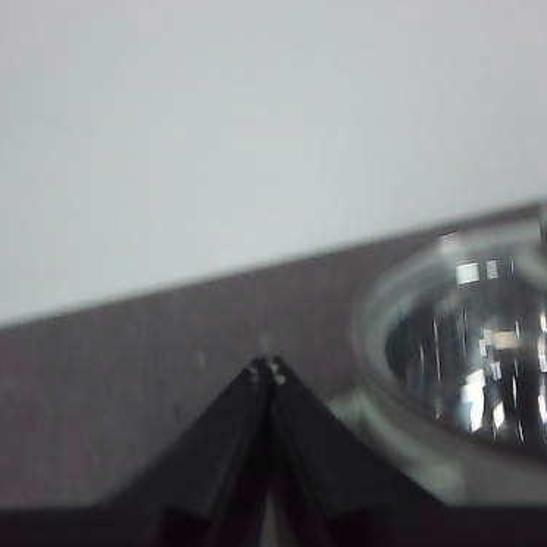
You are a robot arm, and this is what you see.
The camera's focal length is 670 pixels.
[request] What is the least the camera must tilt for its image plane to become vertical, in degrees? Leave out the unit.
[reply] 23
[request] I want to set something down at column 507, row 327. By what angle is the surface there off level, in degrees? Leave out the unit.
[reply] 70
